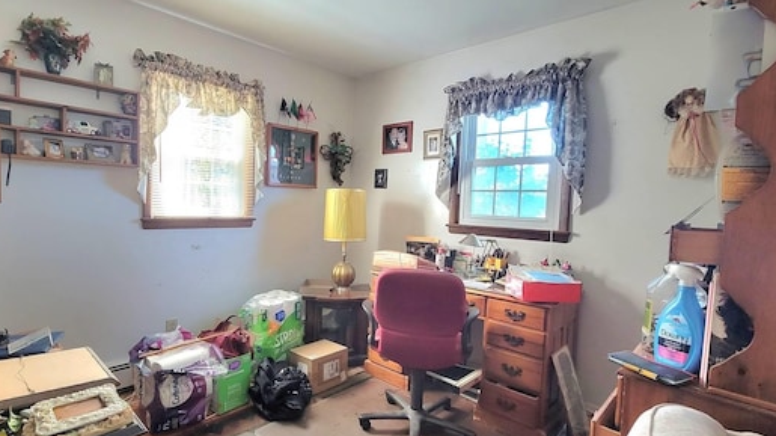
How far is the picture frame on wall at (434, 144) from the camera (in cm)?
323.8
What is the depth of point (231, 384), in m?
2.38
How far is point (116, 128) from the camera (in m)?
2.50
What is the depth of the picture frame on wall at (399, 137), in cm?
348.0
